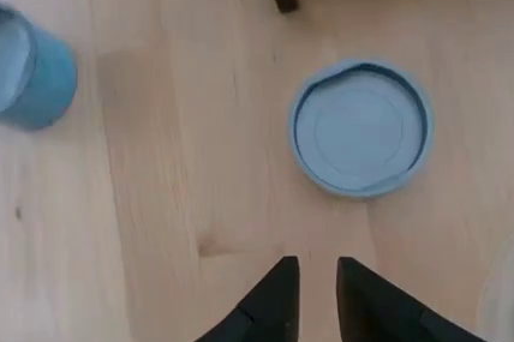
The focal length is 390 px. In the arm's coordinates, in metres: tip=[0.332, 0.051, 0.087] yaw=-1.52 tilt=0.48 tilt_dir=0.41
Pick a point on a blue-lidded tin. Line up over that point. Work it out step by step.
Blue-lidded tin: pixel (7, 73)
Where the gripper would land: (335, 259)
Offset right in the picture ≈ -0.174 m
Offset up in the picture ≈ 0.099 m
Picture right, in the arm's axes = (cos(yaw), sin(yaw)) = (cos(-1.52), sin(-1.52)) = (0.051, -0.999)
Picture up, in the arm's axes = (-sin(yaw), cos(yaw)) = (0.999, 0.051)
Move = offset right × picture right + offset up × picture up = -0.174 × (0.051, -0.999) + 0.099 × (0.999, 0.051) = (0.090, 0.179) m
Target = tip + move = (0.332, 0.051) + (0.090, 0.179) = (0.422, 0.230) m
Length of the move = √(0.090² + 0.179²) = 0.200 m
Already lined up (within 0.02 m)? 0.200 ≥ 0.02, so no
